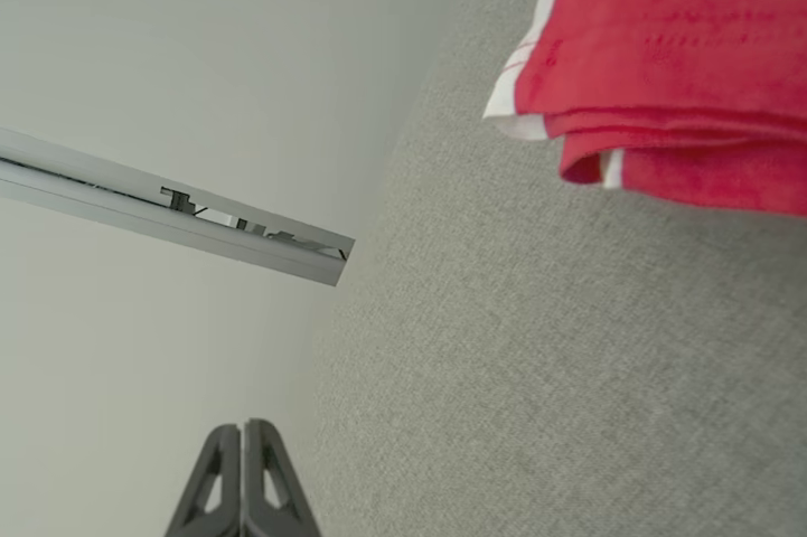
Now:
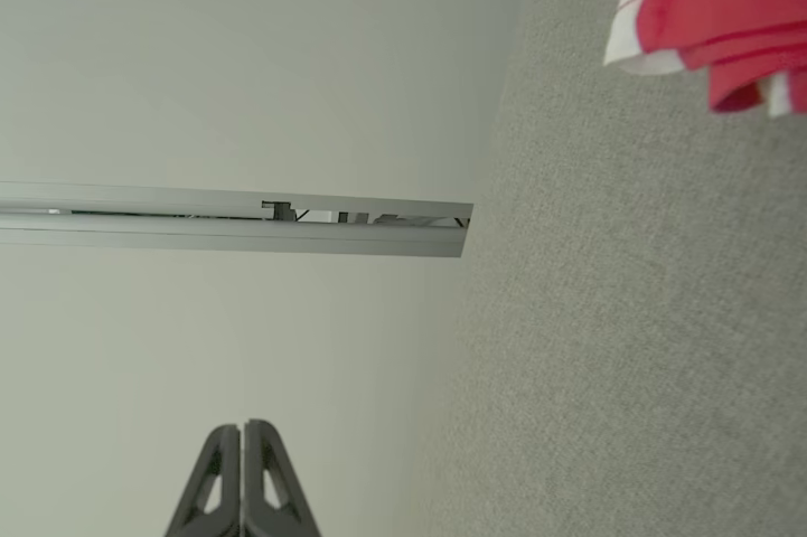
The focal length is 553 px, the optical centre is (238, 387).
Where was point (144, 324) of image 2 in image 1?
[14, 285]
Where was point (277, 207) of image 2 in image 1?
[175, 196]
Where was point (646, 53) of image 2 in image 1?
[519, 114]
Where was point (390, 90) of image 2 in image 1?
[302, 113]
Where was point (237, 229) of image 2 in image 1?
[134, 209]
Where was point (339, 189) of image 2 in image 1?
[239, 196]
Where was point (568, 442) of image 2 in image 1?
[396, 463]
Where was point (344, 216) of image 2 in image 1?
[242, 223]
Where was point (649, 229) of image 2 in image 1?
[495, 283]
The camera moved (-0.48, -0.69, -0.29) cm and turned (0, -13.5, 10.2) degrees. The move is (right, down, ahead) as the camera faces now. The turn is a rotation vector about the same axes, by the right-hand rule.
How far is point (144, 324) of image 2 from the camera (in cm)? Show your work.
Same point in image 1: (14, 285)
Lens distortion: small
With the camera's turn undone = (14, 285) rotated by (0, 13.5, -10.2) degrees = (141, 319)
Parallax in y = 319 - 324 = -5 px, too small to triangulate
Depth by eye ~ 73.9 cm
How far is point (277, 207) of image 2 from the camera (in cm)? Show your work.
Same point in image 1: (175, 196)
Lens distortion: small
With the camera's turn undone = (175, 196) rotated by (0, 13.5, -10.2) degrees = (272, 200)
Parallax in y = 200 - 207 = -7 px, too small to triangulate
Depth by eye ~ 67.5 cm
